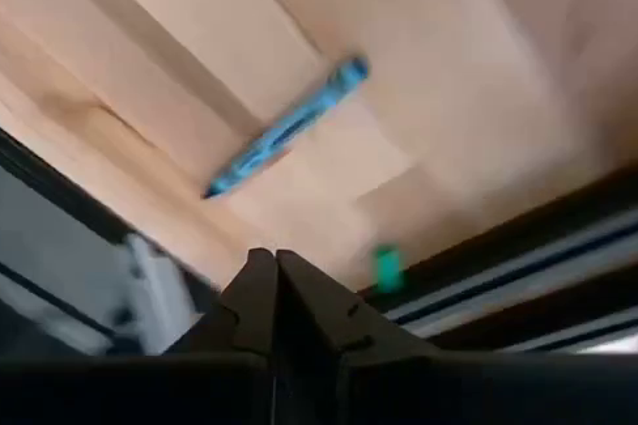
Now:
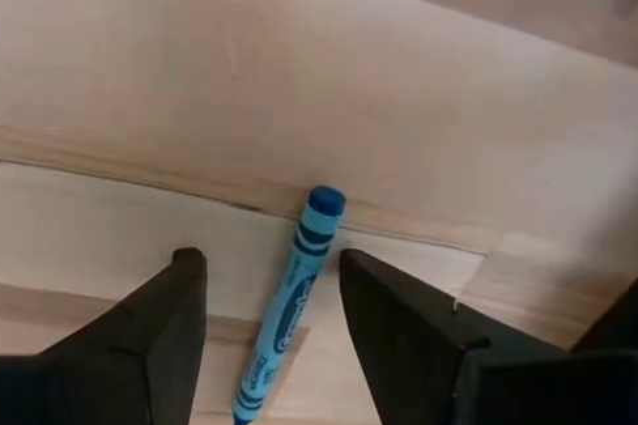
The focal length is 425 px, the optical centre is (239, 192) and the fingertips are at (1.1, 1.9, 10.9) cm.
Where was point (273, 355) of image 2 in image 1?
[266, 151]
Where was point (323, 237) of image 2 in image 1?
[348, 84]
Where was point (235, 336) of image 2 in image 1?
[242, 128]
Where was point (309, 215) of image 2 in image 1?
[347, 66]
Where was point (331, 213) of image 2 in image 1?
[361, 72]
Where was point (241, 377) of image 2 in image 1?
[232, 160]
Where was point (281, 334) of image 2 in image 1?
[281, 138]
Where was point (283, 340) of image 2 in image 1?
[279, 143]
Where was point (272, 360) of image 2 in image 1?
[264, 154]
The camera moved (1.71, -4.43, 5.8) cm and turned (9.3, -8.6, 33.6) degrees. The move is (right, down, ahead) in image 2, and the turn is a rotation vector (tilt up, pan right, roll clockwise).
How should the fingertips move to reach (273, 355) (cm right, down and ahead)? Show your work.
Match in image 1: (266, 151)
Lens distortion: small
Without the rotation = (266, 151) rotated by (-9.3, 8.6, -33.6) degrees = (319, 190)
Parallax in y = 190 - 355 = -165 px
Pixels from centre = 190 - 192 = -2 px
Depth = (focal length * move down - pixels from centre * move ahead) / parallax = (425 * (-4.43) - (-2) * 5.8) / (-165) = (-1882.75 - (-11.6)) / (-165) = -1871.15 / (-165) = 11.3 cm
Right of the camera = (x - centre x) * depth / focal length = (273 - 239) * 11.3 / 425 = 0.9 cm
Down from the camera = (y - centre y) * depth / focal length = (355 - 192) * 11.3 / 425 = 4.3 cm
Offset = (right, down, depth) - fingertips = (0.9, 4.3, 11.3) - (1.1, 1.9, 10.9) = (-0.2, 2.4, 0.4) cm
If I closed now, would that point be between the fingertips? no
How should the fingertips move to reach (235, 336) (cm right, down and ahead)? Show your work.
Match in image 1: (242, 128)
Lens distortion: small
Without the rotation = (242, 128) rotated by (-9.3, 8.6, -33.6) degrees = (286, 184)
Parallax in y = 184 - 336 = -152 px
Pixels from centre = 184 - 192 = -8 px
Depth = (focal length * move down - pixels from centre * move ahead) / parallax = (425 * (-4.43) - (-8) * 5.8) / (-152) = (-1882.75 - (-46.4)) / (-152) = -1836.35 / (-152) = 12.1 cm
Right of the camera = (x - centre x) * depth / focal length = (235 - 239) * 12.1 / 425 = -0.1 cm
Down from the camera = (y - centre y) * depth / focal length = (336 - 192) * 12.1 / 425 = 4.1 cm
Offset = (right, down, depth) - fingertips = (-0.1, 4.1, 12.1) - (1.1, 1.9, 10.9) = (-1.2, 2.2, 1.2) cm
If I closed now, would that point be between the fingertips? no
